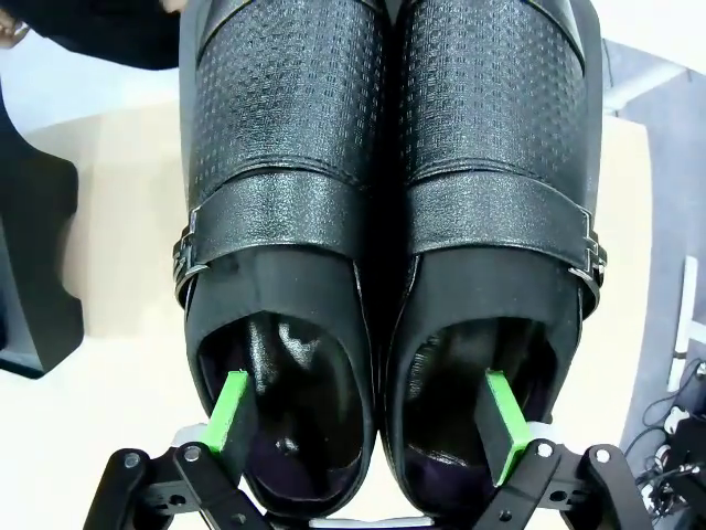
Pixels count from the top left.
Q1. Looking at this photo, what's the depth of the spot at pixel (566,489)?
A1. 8.0 centimeters

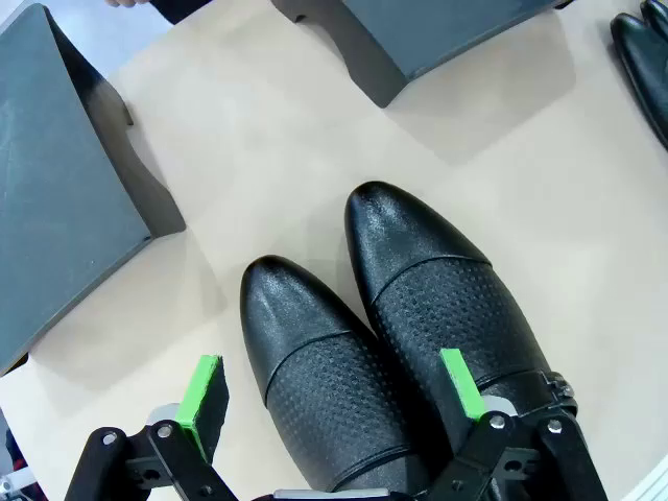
Q2. Looking at this photo, what's the depth of the side stand near (63,198)?
A2. 19.8 centimeters

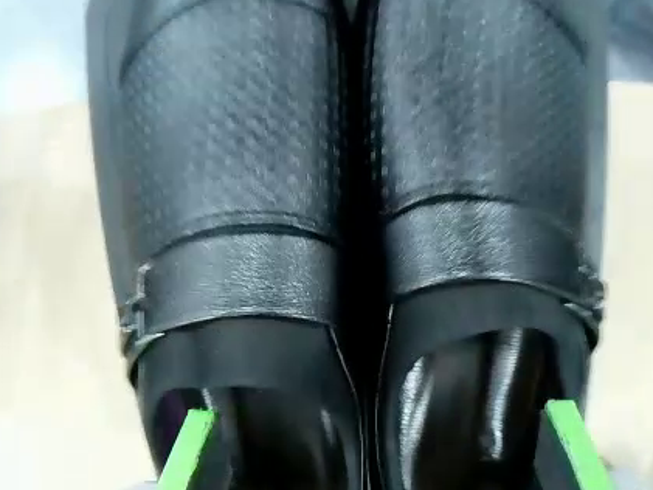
Q3. Looking at this photo, what's the depth of the spot at pixel (154,391)?
A3. 14.1 centimeters

